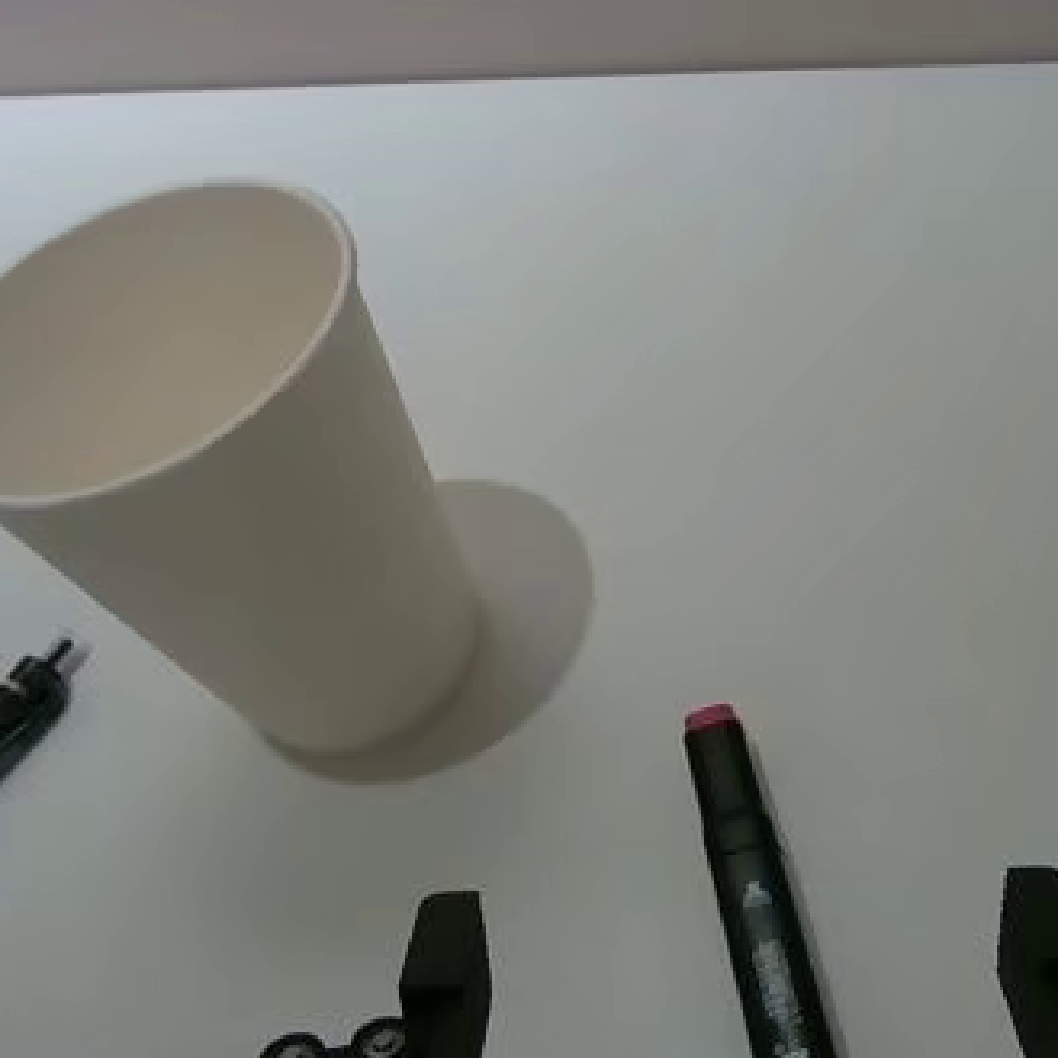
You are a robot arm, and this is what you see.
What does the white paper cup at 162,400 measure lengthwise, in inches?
Approximately 4.8 inches.
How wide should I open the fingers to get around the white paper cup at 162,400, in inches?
I'd say 3.1 inches.
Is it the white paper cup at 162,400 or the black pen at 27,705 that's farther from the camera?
The black pen is more distant.
